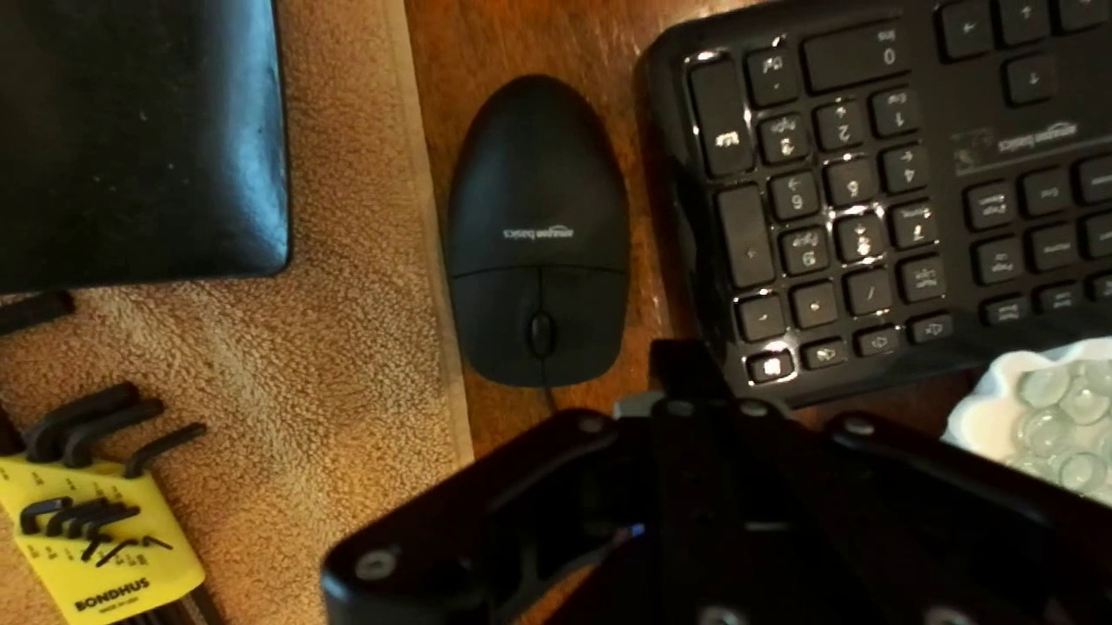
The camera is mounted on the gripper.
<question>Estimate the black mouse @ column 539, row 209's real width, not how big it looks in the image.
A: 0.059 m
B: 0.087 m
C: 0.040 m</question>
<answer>A</answer>
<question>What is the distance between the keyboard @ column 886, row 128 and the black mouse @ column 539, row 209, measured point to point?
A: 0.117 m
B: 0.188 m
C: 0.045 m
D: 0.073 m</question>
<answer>A</answer>
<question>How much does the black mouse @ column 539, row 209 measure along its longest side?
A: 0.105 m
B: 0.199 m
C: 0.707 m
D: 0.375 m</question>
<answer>A</answer>
